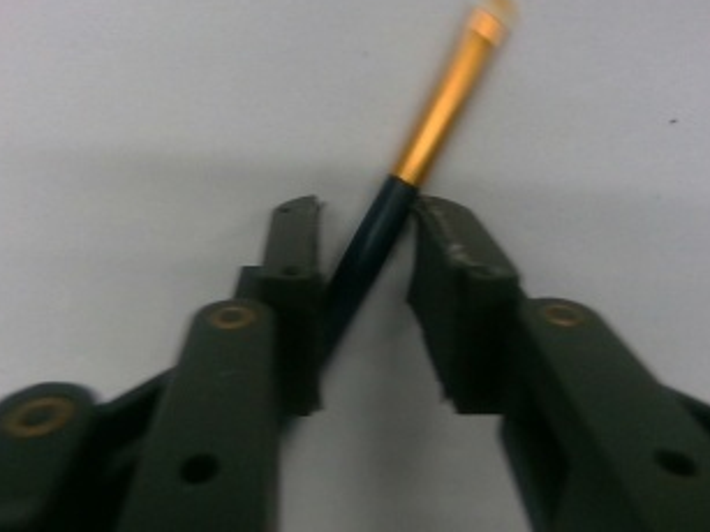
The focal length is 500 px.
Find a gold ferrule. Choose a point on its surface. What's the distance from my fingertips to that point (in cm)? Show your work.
Where the fingertips would meet: pixel (371, 283), depth: about 11.2 cm
Gold ferrule: pixel (484, 33), depth: about 10.2 cm
Ahead = object depth - fingertip depth = 10.2 - 11.2 = -1.0 cm
Right of the fingertips: about 2.2 cm
Down from the fingertips: about -5.2 cm
Straight-line distance = sqrt(ahead^2 + right^2 + down^2) = sqrt((-1.0)^2 + 2.2^2 + (-5.2)^2) = 5.7 cm
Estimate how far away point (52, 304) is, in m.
0.110
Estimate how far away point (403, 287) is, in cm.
11.0
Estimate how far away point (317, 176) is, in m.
0.106
